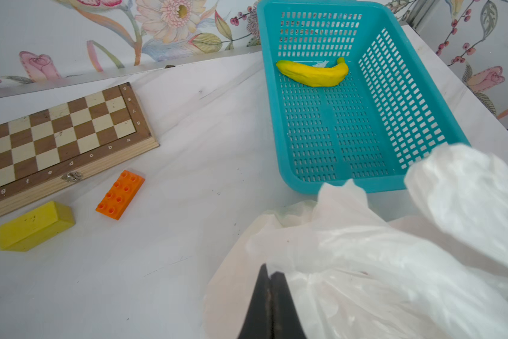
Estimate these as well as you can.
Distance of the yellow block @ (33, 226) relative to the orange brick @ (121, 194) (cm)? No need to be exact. Close to 9 cm.
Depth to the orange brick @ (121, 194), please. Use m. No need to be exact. Estimated at 0.29 m.
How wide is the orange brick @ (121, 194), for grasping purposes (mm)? Something like 36 mm.
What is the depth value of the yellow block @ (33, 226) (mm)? Depth: 248 mm.
